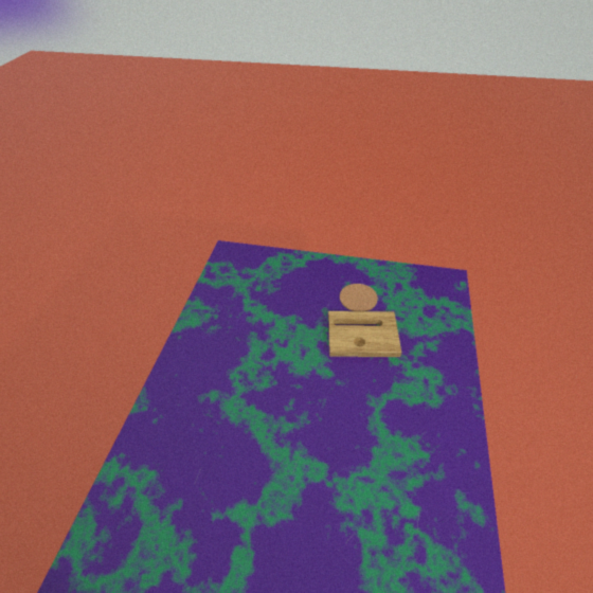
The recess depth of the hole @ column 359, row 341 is 0.5 inches.
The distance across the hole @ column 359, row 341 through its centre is 1.0 inches.
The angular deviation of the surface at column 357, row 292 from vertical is 90 degrees.
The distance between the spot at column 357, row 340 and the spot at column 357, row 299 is 4.7 inches.
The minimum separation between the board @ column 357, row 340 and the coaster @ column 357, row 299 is 0.5 inches.
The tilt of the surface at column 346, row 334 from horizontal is 0 degrees.
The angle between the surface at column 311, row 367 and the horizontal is 0 degrees.
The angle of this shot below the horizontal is 47 degrees.
